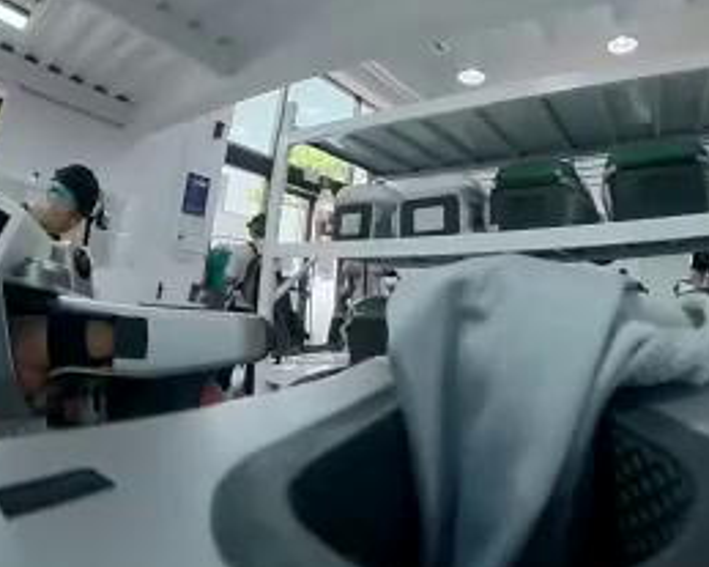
Query: i need the depth for the surface at (x=480, y=236)
Give it in meters.
Result: 1.04
Query: The surface at (x=283, y=39) is how far from the camera? Give it in meters.
Result: 2.60
Query: Looking at this photo, is the surface at (x=628, y=253) or the surface at (x=157, y=34) farther from where the picture was taken?
Result: surface at (x=157, y=34)
Query: What's the distance to the surface at (x=409, y=26) from the camera position? Give it in meters.
Result: 1.91
Query: Compute the depth of the surface at (x=406, y=157) in camera coordinates. Give it in meters.
Result: 1.72
Query: Determine whether the surface at (x=488, y=113) is positioned at a distance of less than 2 m from the camera. Return a boolean.
Result: True
